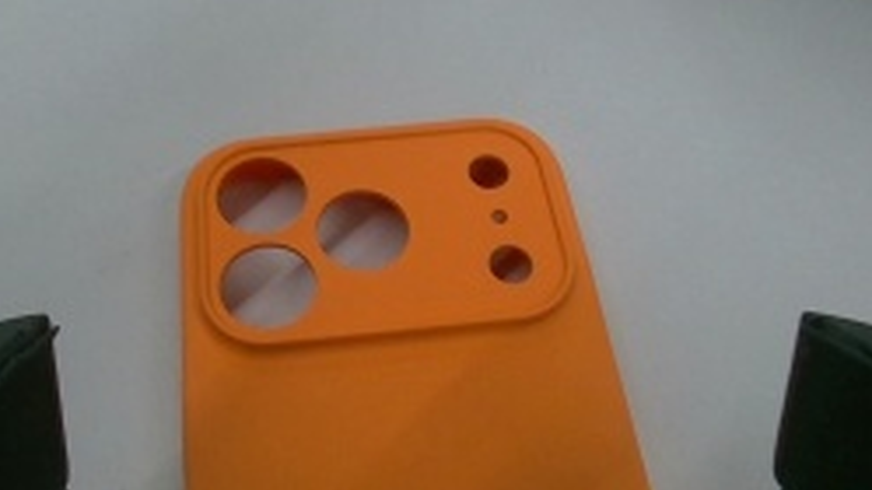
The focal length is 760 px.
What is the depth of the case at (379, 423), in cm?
12.9
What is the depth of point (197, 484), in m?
0.123
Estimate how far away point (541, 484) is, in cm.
12.4
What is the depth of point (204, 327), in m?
0.135
